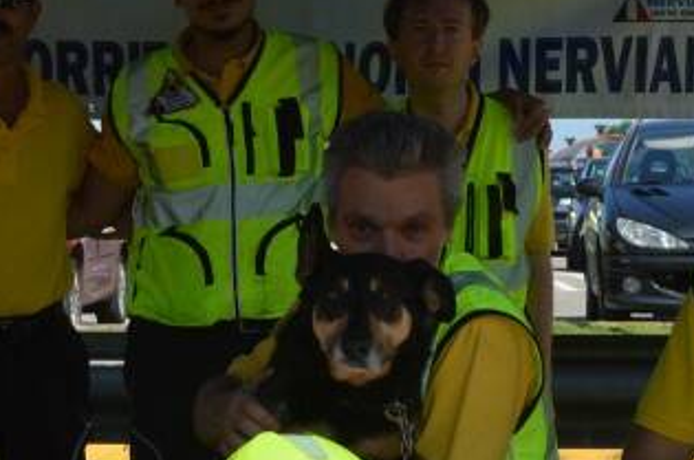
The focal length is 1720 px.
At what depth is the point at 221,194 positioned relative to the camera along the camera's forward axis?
4481 mm

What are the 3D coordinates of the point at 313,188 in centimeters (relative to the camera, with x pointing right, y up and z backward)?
(-9, 11, -452)

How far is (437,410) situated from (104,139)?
7.11 feet

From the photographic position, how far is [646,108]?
5887 mm

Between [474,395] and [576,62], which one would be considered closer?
[474,395]

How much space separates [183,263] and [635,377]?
6.63m

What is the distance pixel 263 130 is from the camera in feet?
14.8

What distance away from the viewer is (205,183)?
4.49 m

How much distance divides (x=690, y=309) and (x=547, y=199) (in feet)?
4.33

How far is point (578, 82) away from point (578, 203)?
498 inches

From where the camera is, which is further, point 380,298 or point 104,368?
point 104,368

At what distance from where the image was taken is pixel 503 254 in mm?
4482

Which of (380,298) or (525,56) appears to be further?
(525,56)

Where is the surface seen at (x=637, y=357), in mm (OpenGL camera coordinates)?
(1871, -824, -11131)

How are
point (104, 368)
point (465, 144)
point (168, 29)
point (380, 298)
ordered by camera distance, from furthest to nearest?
point (104, 368)
point (168, 29)
point (465, 144)
point (380, 298)

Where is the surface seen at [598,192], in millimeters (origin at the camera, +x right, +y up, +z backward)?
(2006, 296, -13890)

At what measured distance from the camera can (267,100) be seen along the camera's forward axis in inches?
178

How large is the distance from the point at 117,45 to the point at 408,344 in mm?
3282

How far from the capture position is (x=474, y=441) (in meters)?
2.71

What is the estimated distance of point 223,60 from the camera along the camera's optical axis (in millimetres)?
4528

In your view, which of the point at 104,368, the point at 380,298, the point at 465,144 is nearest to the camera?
the point at 380,298

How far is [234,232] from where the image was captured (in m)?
4.47

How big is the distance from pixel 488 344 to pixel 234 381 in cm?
49
